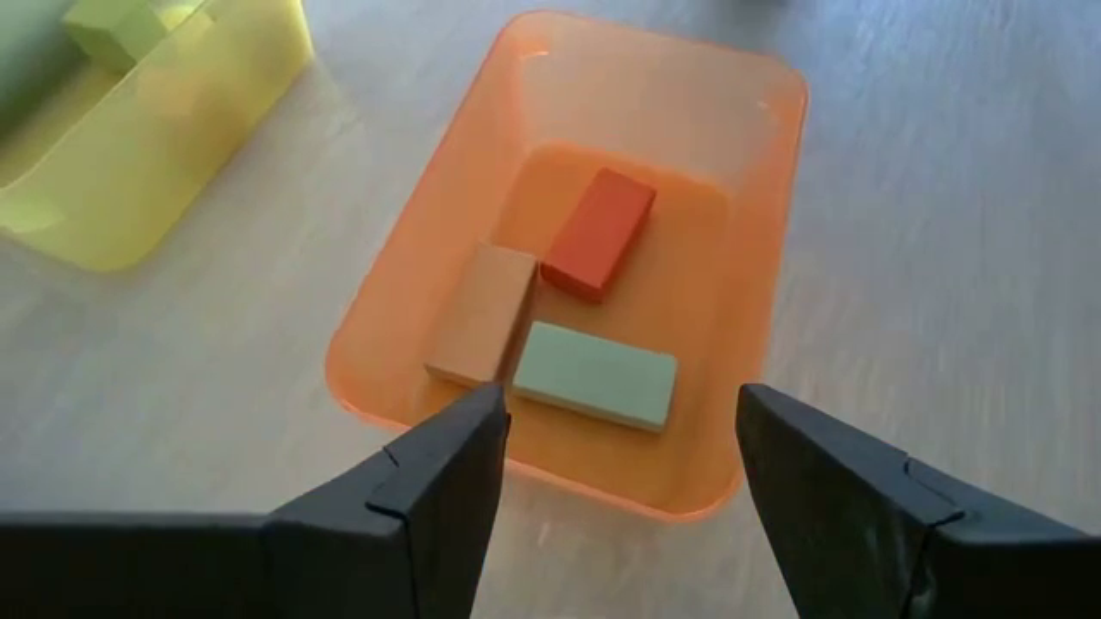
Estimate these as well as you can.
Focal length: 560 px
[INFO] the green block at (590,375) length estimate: 0.059 m
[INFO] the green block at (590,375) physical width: 0.029 m
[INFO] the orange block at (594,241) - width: 0.030 m
